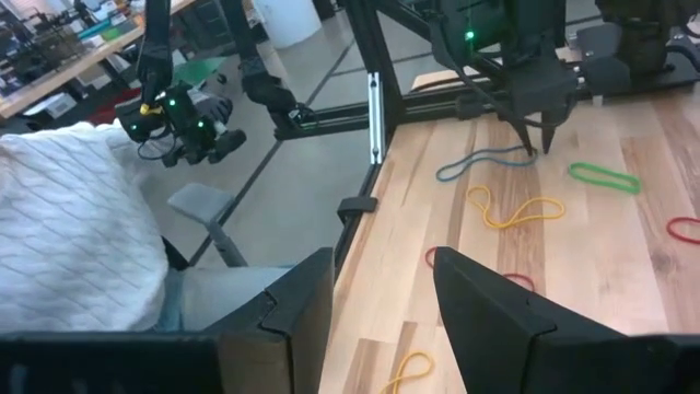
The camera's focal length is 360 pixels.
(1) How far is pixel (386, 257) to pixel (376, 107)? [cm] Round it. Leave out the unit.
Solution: 27
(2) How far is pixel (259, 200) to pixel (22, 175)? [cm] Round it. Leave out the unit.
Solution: 174
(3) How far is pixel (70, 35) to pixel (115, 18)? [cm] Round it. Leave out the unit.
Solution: 41
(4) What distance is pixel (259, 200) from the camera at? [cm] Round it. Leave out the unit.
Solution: 223
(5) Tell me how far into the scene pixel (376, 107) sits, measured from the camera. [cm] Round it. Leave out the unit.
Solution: 60
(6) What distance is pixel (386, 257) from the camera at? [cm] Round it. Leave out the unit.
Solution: 45
